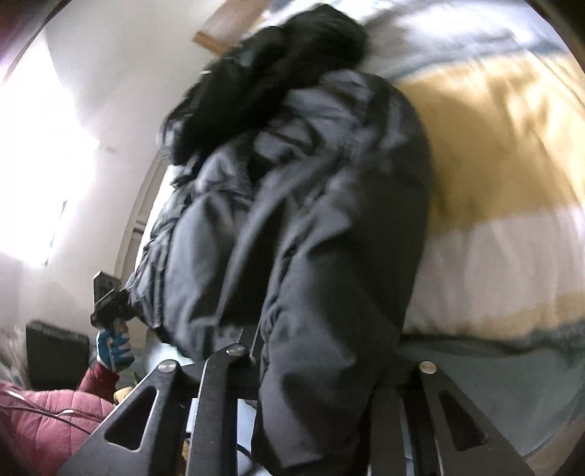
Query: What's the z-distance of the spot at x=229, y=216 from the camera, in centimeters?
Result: 17.5 cm
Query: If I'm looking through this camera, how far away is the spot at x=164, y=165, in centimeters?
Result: 145.3 cm
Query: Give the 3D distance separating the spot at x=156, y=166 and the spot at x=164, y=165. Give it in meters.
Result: 0.073 m
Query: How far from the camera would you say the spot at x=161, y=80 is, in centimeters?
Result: 135.5 cm
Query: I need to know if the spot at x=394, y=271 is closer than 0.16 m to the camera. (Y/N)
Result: Y
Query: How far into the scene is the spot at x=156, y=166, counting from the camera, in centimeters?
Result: 139.9 cm
